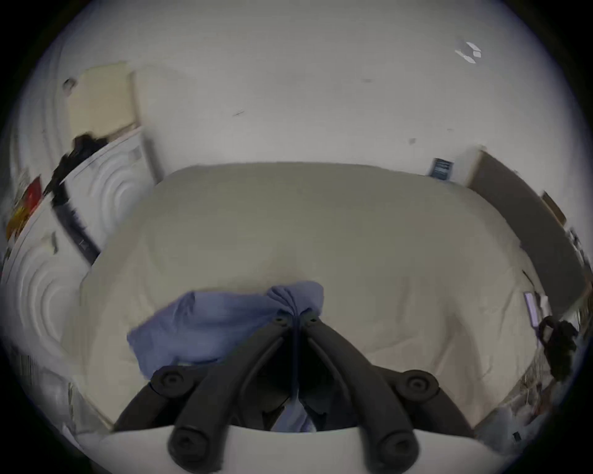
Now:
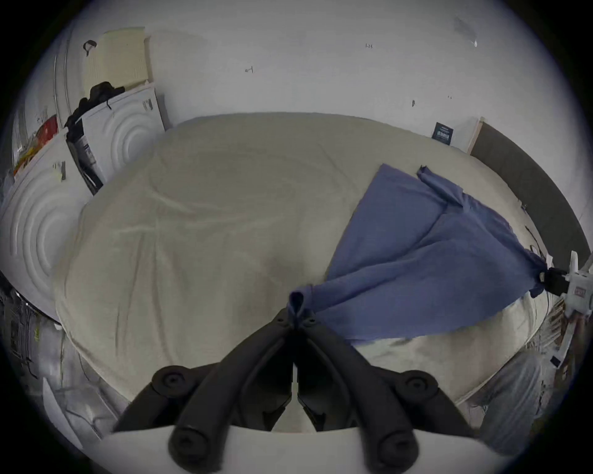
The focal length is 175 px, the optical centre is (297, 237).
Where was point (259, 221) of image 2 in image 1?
hidden
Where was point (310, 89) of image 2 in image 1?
[302, 136]
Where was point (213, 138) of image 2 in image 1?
[202, 218]
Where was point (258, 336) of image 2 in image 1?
on the gripper
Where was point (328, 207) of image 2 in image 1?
hidden
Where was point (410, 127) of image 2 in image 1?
[407, 166]
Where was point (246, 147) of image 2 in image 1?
[236, 242]
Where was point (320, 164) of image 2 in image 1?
[313, 275]
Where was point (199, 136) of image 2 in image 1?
[188, 210]
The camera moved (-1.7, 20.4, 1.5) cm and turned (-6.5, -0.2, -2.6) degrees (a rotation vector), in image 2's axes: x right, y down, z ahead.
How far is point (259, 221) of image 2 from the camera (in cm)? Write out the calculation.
Match in image 1: hidden, so can't triangulate
Depth by eye: about 25.6 cm
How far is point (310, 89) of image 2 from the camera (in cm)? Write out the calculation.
Match in image 1: (302, 136)
Lens distortion: too large to triangulate
Depth by eye: about 74.9 cm
